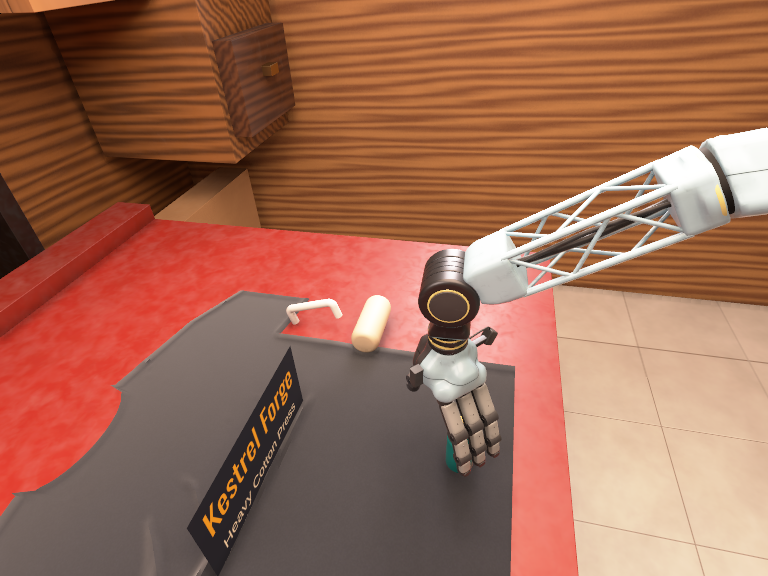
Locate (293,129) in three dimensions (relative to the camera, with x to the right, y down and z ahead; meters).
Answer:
(-0.468, -0.819, 2.338)

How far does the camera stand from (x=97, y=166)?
202.9cm

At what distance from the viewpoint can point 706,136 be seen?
6.292ft

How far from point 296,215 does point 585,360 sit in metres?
1.726

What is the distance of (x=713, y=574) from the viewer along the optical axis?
1.362 metres

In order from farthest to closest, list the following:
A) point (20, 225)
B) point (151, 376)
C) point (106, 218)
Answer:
point (106, 218), point (20, 225), point (151, 376)

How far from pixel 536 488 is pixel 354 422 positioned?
36.9 centimetres

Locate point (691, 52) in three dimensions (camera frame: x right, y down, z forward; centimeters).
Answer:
(119.6, -91.6, 175.8)

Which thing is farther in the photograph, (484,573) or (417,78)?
(417,78)

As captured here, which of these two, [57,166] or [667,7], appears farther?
[57,166]

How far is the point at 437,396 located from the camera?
0.664 meters

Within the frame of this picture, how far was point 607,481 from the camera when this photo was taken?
1.607 metres

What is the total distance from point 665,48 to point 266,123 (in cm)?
163.2

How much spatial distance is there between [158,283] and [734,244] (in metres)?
2.496

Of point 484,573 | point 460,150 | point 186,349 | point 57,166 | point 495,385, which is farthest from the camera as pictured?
point 460,150

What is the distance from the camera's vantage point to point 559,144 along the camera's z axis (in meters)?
2.076

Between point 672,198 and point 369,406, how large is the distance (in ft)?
2.299

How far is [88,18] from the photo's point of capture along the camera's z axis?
166.4 centimetres

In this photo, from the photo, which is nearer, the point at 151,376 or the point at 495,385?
the point at 495,385

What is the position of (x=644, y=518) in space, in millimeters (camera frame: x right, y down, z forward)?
(864, 765, 1501)

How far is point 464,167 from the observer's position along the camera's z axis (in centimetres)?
224.6

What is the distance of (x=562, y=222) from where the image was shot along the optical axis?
2297mm

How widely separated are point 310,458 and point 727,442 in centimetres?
168.1
